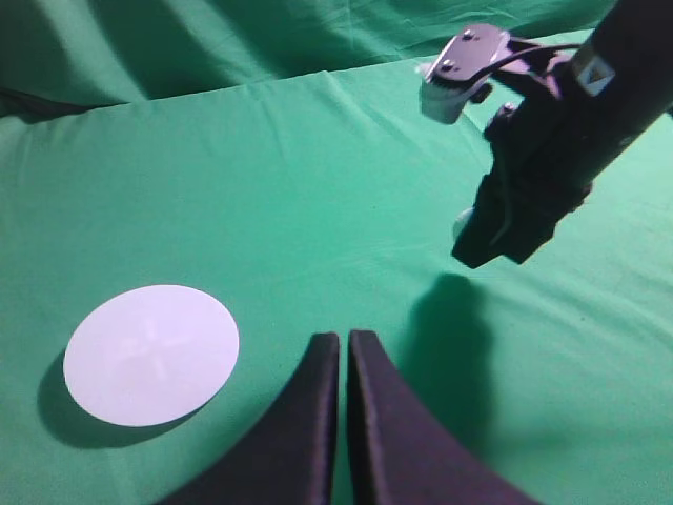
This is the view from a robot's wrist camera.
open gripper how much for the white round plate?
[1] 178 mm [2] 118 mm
[2]

